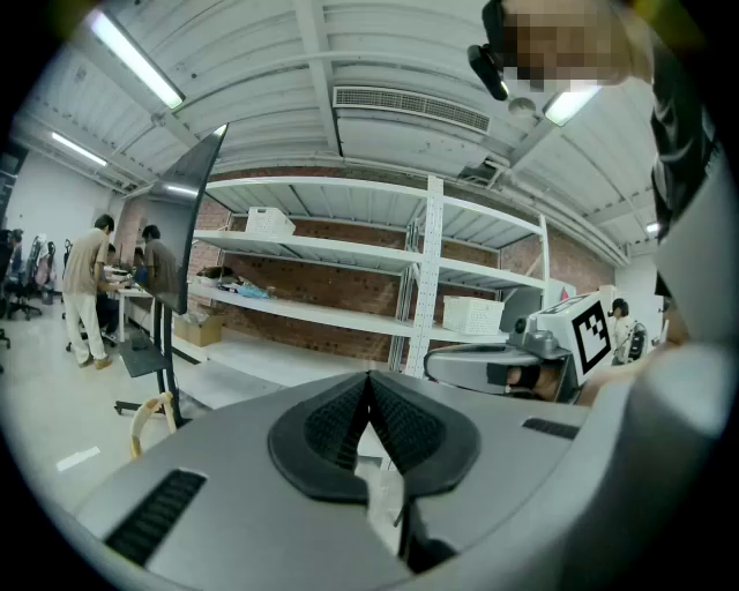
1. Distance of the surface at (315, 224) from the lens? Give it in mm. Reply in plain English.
The camera is separated from the surface at (315, 224) by 1609 mm.
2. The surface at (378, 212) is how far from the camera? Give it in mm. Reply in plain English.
The surface at (378, 212) appears at a camera distance of 1361 mm.
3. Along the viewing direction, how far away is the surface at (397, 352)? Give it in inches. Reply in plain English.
The camera sees the surface at (397, 352) at a depth of 59.1 in.
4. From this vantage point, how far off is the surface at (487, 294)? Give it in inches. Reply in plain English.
The z-distance from the camera to the surface at (487, 294) is 62.6 in.
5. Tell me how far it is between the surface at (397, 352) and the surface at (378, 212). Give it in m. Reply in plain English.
The actual distance between the surface at (397, 352) and the surface at (378, 212) is close to 1.219 m.
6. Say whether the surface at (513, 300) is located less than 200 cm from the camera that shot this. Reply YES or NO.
YES
